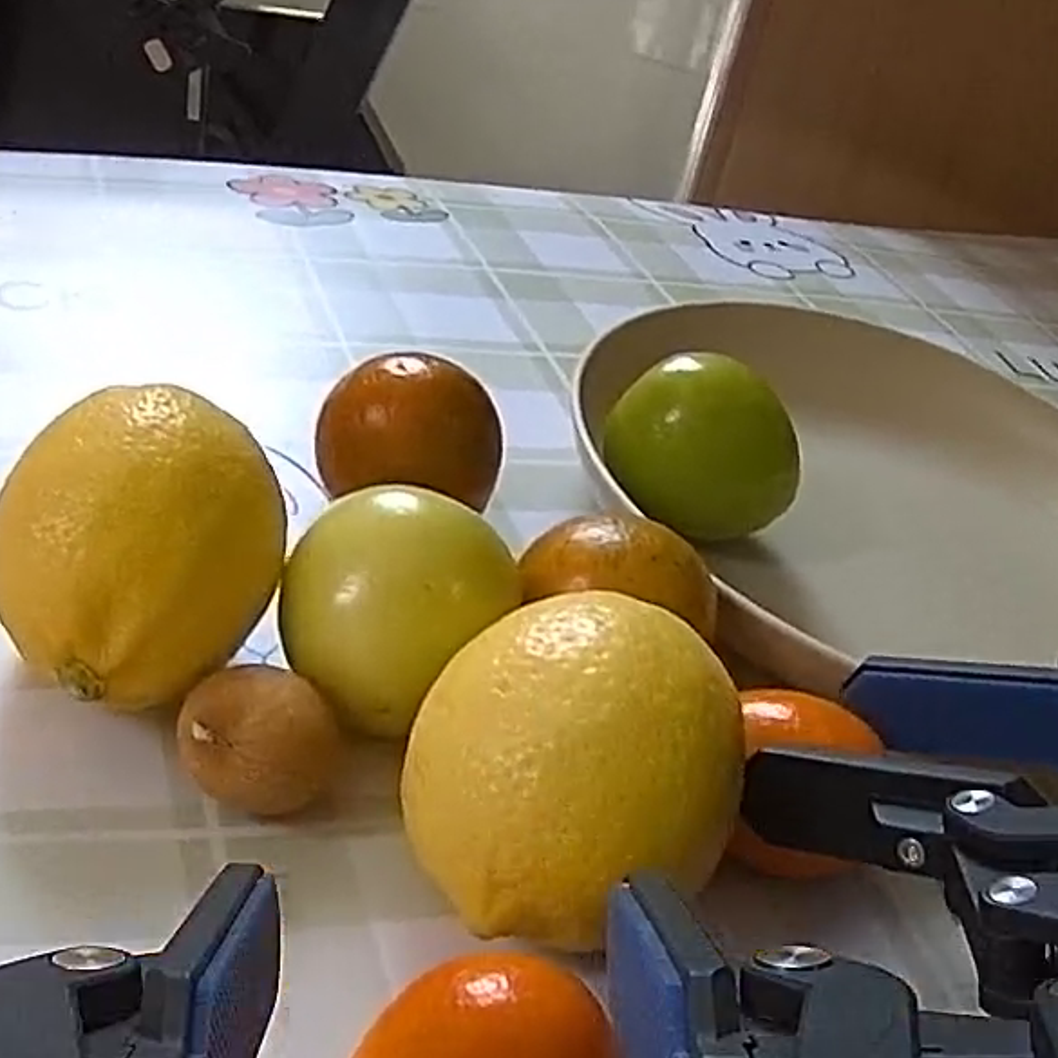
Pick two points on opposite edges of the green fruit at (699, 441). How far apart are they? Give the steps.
True size ≈ 4.8 cm
Edges: (645, 371), (765, 527)
Size in pixels = √((765 - 645)² + (527 - 371)²) = 197 px
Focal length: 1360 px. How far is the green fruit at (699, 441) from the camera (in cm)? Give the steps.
Distance = focal length × true size / size in pixels = 1360 × 4.8 / 197 = 33.1 cm
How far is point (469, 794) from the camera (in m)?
0.21
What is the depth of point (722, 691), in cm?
22.4
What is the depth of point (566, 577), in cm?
26.3
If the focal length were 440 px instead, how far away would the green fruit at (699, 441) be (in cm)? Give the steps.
Distance = focal length × true size / size in pixels = 440 × 4.8 / 197 = 10.7 cm
